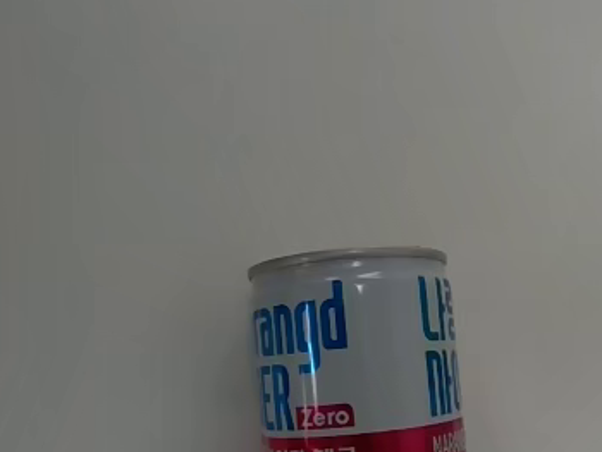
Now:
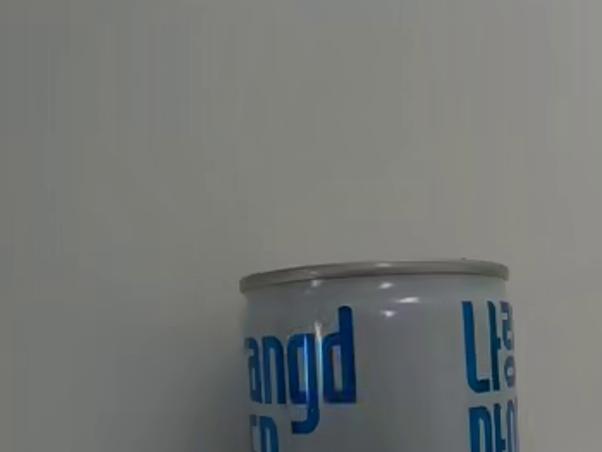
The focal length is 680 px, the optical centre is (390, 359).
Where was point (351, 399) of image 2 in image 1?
[344, 345]
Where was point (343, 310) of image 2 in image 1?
[335, 282]
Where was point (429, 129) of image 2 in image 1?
[381, 157]
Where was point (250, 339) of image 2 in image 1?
[262, 310]
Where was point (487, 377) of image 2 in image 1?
[437, 330]
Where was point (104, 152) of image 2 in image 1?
[134, 175]
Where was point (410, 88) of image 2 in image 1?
[365, 125]
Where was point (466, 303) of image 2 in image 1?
[421, 277]
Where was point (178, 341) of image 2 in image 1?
[194, 321]
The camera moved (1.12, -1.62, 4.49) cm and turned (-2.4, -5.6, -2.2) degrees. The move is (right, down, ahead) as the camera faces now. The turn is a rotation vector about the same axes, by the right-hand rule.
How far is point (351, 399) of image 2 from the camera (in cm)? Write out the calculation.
Same point in image 1: (344, 345)
Lens distortion: small
Corrected for the turn = (344, 345) rotated by (2.4, 5.6, 2.2) degrees = (412, 316)
Disparity in y = 316 − 399 = -83 px
Pixels from centre = 316 − 359 = -43 px
Depth = (focal length × move down − pixels from centre × move ahead) ÷ disparity = (680 × (-1.62) − (-43) × 4.49) ÷ (-83) = (-1101.6 − (-193.07)) ÷ (-83) = -908.53 ÷ (-83) = 10.9 cm
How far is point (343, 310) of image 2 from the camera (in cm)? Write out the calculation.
Same point in image 1: (335, 282)
Lens distortion: small
Corrected for the turn = (335, 282) rotated by (2.4, 5.6, 2.2) degrees = (405, 252)
Disparity in x = 405 − 343 = 62 px
Pixels from centre = 405 − 390 = 15 px
Depth = (focal length × move right − pixels from centre × move ahead) ÷ disparity = (680 × 1.12 − 15 × 4.49) ÷ 62 = (761.6 − 67.35) ÷ 62 = 694.25 ÷ 62 = 11.2 cm
